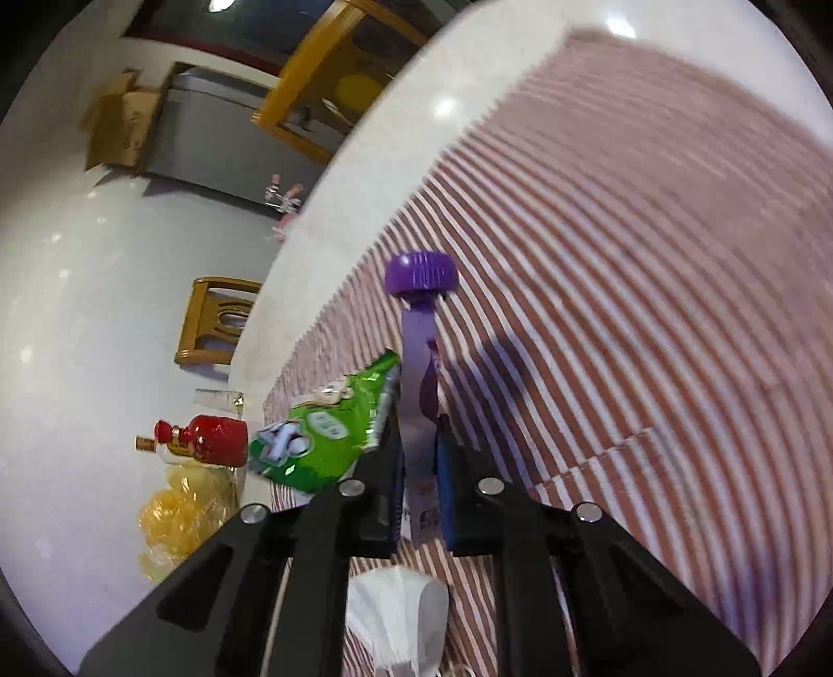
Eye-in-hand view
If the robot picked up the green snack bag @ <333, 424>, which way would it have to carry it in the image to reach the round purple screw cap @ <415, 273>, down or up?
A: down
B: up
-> B
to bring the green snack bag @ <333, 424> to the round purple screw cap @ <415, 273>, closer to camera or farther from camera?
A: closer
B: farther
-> A
